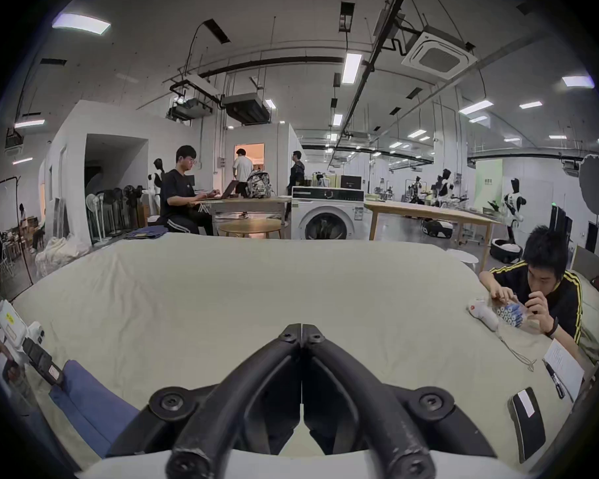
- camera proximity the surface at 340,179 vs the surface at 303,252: The surface at 303,252.
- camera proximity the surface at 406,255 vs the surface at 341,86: The surface at 406,255.
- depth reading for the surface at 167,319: 35.3cm.
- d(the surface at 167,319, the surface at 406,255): 95.9cm.
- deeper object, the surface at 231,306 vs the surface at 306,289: The surface at 306,289.
